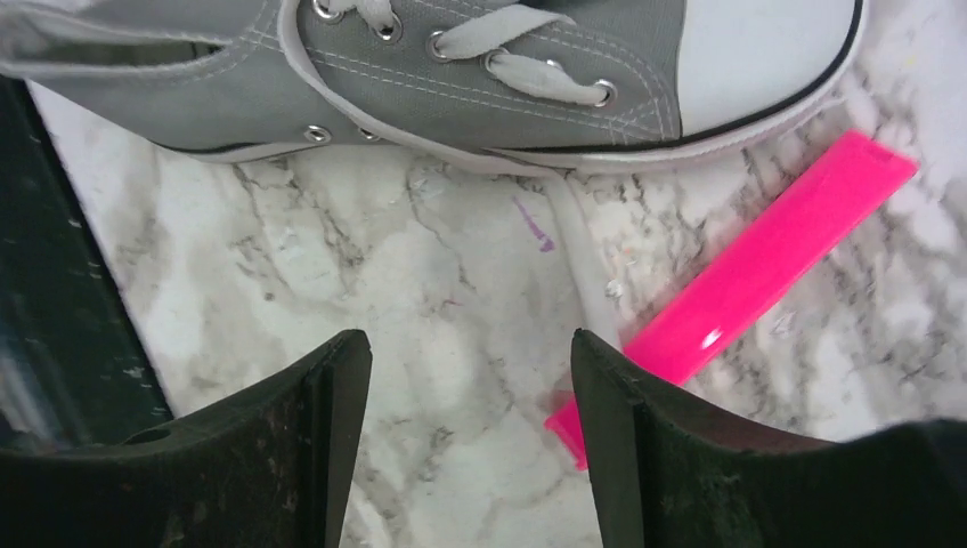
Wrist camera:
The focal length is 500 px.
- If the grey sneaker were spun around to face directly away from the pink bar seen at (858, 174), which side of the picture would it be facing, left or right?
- Left.
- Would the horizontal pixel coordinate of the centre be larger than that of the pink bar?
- No.
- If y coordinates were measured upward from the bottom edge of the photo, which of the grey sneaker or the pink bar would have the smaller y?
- The pink bar.
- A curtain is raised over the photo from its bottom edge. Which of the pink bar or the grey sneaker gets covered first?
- The pink bar.
